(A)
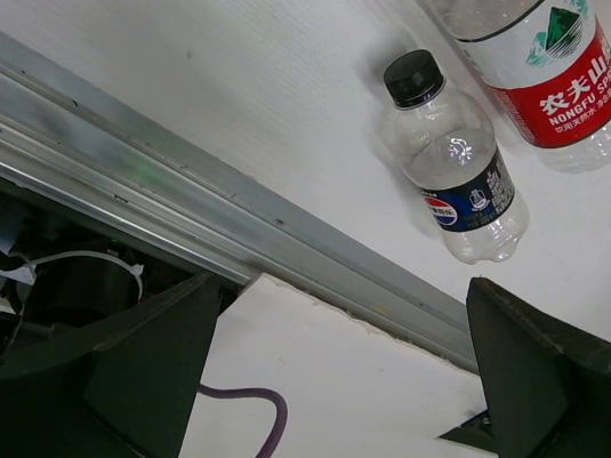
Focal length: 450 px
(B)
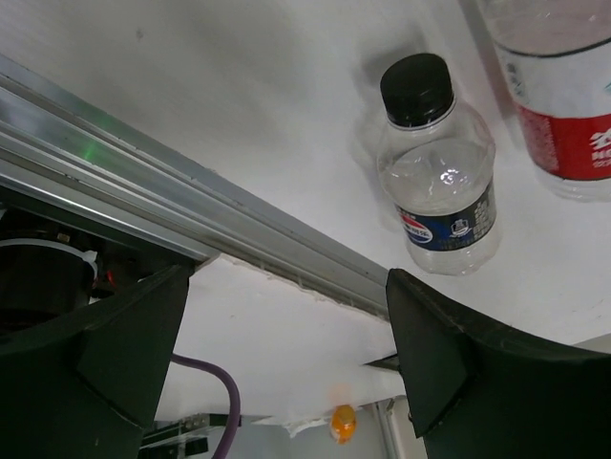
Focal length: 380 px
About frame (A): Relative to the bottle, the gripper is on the left.
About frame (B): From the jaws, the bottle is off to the right as seen in the photo.
